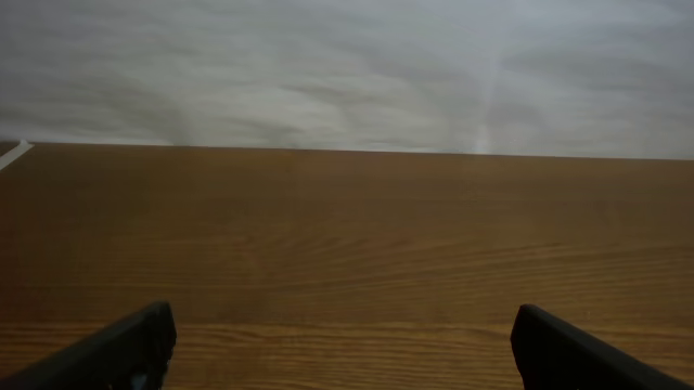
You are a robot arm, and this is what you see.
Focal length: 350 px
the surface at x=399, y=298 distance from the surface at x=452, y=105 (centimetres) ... 39
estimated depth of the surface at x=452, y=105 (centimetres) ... 61
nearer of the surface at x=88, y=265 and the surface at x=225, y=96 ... surface at x=88, y=265
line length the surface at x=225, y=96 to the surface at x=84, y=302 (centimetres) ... 38
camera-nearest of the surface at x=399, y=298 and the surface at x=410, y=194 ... surface at x=399, y=298
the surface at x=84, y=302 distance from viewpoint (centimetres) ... 32
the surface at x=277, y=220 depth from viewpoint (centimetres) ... 44
